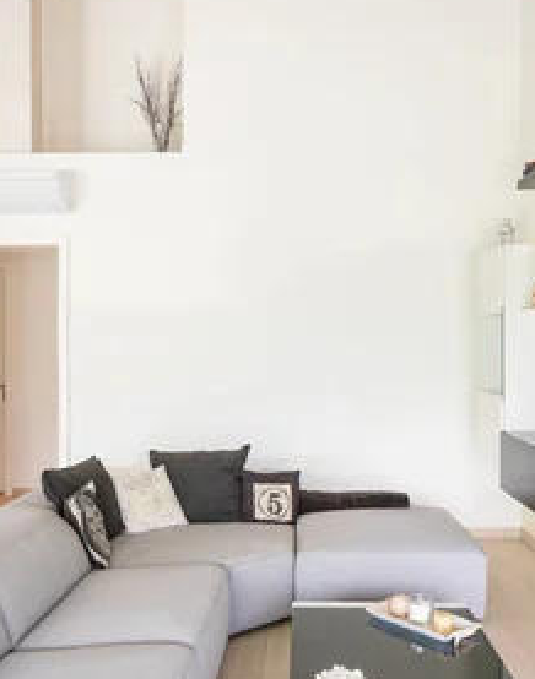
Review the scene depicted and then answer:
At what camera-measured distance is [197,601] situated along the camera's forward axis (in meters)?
2.58

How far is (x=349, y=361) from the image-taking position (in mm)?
5005

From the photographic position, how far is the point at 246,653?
311cm

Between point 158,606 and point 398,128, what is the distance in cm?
358

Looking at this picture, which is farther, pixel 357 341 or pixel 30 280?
pixel 30 280

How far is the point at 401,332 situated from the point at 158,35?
9.82 ft

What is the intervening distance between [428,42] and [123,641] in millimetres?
4186

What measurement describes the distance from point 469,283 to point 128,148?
2759 mm

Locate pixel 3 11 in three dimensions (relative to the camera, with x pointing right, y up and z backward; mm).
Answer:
(-1762, 2217, -5271)

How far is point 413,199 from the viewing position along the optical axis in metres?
5.00

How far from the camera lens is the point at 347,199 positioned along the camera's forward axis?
5030mm

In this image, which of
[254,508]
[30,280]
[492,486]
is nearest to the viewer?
[254,508]

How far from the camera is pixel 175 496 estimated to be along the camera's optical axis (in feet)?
12.9

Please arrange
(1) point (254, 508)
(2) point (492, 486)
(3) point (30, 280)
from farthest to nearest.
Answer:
(3) point (30, 280) → (2) point (492, 486) → (1) point (254, 508)

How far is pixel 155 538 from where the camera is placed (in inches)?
140

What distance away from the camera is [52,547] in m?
2.78

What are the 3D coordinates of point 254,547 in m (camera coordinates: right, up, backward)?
(-0.05, -0.90, -3.36)

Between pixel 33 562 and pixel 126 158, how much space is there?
318 cm

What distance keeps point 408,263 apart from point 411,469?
4.43 feet

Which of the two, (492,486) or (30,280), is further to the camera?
(30,280)

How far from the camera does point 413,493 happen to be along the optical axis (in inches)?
197

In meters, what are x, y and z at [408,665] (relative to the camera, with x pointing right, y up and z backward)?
(0.41, -0.94, -2.20)

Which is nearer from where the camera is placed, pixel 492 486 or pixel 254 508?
pixel 254 508
